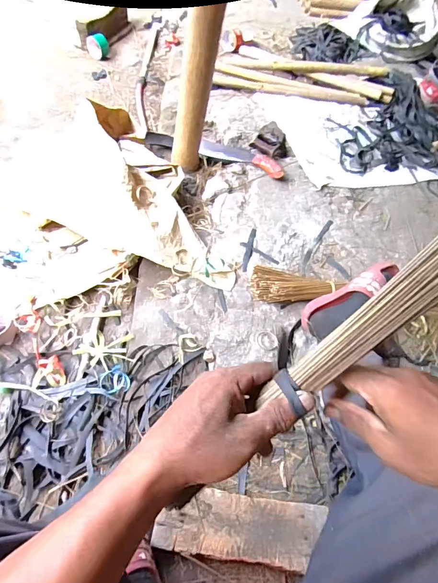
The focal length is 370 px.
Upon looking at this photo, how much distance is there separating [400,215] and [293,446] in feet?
2.600

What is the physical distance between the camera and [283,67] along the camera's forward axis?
1.385 meters

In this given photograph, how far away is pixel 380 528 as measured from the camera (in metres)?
0.486

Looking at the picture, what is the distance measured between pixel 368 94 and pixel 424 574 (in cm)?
142.4

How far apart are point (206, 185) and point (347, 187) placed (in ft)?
1.434

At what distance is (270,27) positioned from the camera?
1574mm

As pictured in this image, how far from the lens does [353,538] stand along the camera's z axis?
1.620ft

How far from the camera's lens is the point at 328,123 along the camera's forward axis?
127.7 centimetres

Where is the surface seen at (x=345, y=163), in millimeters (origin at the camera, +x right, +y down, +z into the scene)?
(408, -411, 1191)

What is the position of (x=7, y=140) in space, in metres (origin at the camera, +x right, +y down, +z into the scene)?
(-0.685, -0.489, 1.197)

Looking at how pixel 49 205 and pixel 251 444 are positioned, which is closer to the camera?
pixel 251 444

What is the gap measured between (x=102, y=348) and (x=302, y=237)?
60.0cm

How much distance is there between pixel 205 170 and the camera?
44.56 inches

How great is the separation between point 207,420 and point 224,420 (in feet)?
0.044

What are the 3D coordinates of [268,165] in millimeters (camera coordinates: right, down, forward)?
(148, -376, 1105)

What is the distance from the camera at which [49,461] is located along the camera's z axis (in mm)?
749

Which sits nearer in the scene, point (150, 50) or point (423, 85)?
point (423, 85)

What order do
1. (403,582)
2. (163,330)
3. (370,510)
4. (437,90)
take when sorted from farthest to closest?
(437,90) → (163,330) → (370,510) → (403,582)

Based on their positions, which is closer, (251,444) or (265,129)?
(251,444)

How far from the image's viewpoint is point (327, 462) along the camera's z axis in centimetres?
76.0

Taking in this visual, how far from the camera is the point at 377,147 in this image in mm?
1263

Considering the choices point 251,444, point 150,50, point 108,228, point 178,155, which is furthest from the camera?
point 150,50

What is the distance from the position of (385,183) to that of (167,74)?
0.912m
